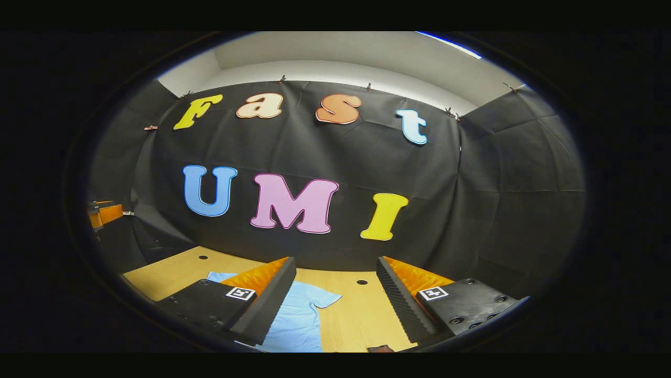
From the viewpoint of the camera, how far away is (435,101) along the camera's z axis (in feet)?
2.043

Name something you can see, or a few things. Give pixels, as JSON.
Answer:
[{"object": "table", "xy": [178, 270]}, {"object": "shirt", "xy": [296, 320]}]

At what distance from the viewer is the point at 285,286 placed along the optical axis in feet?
0.351

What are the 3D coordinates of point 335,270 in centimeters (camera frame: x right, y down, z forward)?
(0.0, 42.5, 79.8)

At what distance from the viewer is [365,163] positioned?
670mm

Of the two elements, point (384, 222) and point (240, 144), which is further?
point (384, 222)

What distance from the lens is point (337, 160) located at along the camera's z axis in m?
0.661

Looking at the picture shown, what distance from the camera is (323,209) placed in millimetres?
703

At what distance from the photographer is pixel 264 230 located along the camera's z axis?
700mm

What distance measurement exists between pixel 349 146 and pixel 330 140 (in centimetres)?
8.8

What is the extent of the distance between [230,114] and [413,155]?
0.955m

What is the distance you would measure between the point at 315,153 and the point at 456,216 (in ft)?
2.769

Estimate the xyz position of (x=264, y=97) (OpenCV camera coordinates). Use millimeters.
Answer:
(-349, -579, 540)

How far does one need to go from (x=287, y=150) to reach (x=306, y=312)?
2.449 ft

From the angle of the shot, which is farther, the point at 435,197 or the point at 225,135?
the point at 435,197

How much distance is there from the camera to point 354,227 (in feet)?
2.434

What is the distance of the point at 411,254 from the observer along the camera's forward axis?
2.697 ft
